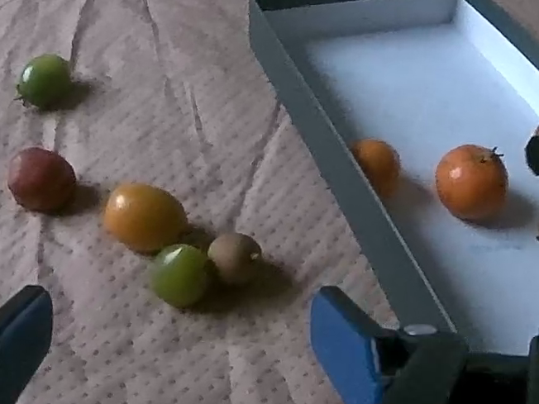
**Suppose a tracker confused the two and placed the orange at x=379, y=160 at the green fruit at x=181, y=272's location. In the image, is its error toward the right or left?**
Left.

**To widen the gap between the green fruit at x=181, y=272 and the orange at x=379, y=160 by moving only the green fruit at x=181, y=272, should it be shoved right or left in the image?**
Left.

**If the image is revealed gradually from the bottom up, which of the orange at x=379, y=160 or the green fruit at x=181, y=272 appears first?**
The green fruit.

